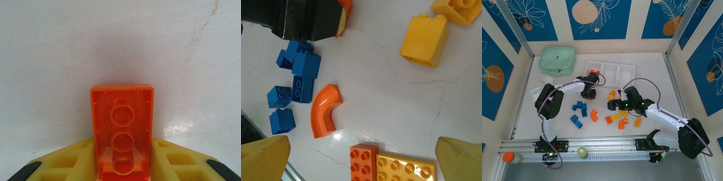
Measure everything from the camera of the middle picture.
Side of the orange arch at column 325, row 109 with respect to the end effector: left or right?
left
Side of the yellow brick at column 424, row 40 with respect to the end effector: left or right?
right
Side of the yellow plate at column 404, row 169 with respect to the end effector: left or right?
right
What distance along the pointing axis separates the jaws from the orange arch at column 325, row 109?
11.8 cm
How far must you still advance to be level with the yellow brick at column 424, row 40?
7.3 cm
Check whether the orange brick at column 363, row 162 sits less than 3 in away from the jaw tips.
no
